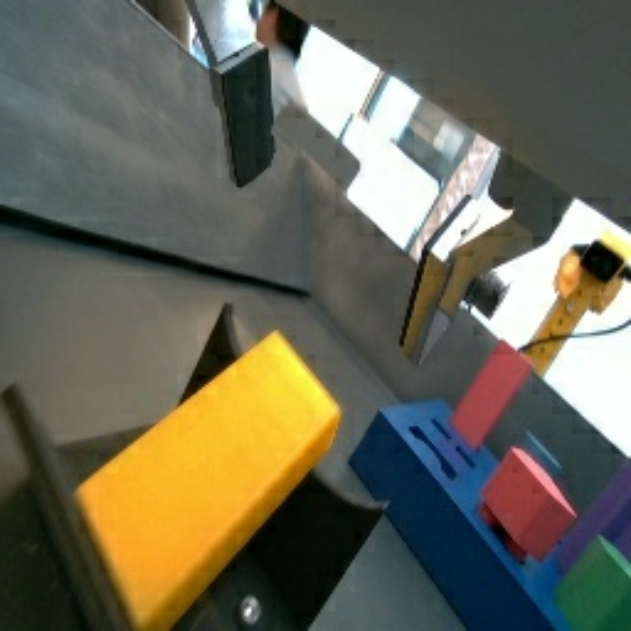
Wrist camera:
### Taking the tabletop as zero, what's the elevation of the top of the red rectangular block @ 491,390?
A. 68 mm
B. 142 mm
B

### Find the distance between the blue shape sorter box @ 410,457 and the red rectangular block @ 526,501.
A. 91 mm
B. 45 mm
A

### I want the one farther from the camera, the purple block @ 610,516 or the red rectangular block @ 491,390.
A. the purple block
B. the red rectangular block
B

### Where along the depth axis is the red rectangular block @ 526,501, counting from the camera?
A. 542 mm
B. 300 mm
B

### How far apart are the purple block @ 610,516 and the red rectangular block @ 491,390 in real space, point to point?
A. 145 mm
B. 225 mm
A

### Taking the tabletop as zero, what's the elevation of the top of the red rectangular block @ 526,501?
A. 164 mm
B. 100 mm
B

